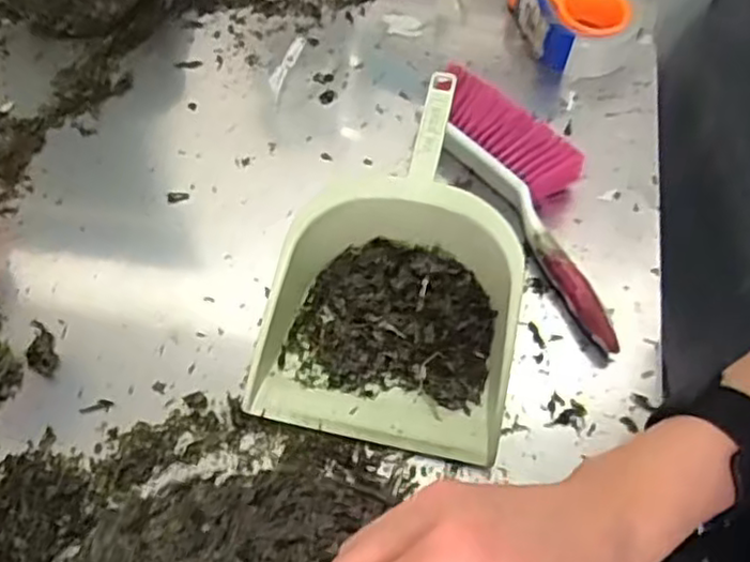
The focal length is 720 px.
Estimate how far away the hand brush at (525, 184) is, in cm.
73.6
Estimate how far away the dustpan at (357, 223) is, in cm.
67.2
